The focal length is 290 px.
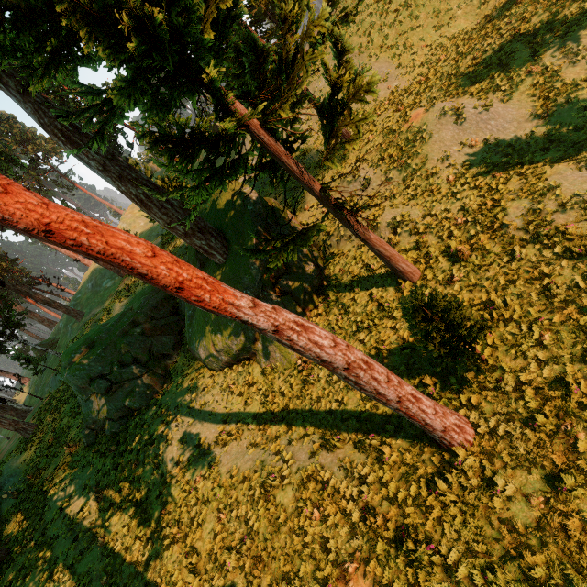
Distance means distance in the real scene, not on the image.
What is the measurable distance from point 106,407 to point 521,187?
2270cm

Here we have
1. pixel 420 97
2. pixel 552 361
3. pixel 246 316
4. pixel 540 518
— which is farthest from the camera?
pixel 420 97

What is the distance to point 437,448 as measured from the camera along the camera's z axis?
8.06m

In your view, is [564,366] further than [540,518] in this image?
Yes

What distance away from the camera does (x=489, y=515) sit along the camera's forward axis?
20.4 ft

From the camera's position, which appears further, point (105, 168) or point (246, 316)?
point (105, 168)

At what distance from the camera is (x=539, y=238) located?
390 inches

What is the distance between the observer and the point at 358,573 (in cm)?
694

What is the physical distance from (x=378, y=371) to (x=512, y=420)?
401cm

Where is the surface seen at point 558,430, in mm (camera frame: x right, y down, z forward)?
(5920, 3068, 6566)

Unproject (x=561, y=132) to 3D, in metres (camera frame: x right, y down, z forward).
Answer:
(11.33, -6.80, 12.39)

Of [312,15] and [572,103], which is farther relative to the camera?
[572,103]

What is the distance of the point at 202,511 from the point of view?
10844 millimetres

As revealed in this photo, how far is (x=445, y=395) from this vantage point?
886 centimetres

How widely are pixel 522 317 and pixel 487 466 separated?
4449mm

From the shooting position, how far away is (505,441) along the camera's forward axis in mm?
7141

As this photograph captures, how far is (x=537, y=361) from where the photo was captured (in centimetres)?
780

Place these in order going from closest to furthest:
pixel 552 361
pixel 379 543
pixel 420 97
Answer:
pixel 379 543, pixel 552 361, pixel 420 97

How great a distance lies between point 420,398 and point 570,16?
66.3 ft

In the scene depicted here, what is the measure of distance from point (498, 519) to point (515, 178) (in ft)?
39.9

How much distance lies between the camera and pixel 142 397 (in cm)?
1670

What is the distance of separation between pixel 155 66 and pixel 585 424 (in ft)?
41.3

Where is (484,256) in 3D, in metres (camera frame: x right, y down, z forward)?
(7.05, -1.37, 10.82)
